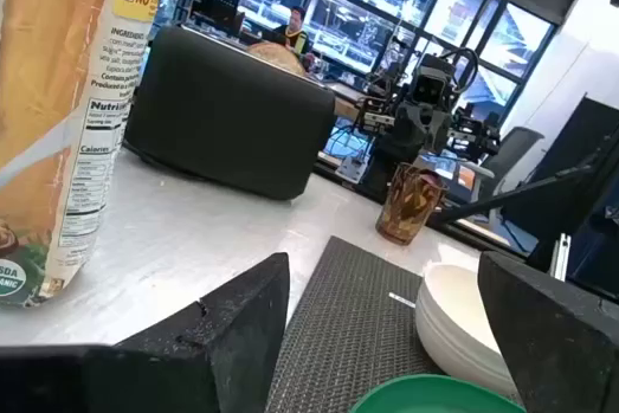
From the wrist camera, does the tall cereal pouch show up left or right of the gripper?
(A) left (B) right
(A) left

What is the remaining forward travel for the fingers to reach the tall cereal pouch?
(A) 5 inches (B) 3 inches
(A) 5 inches

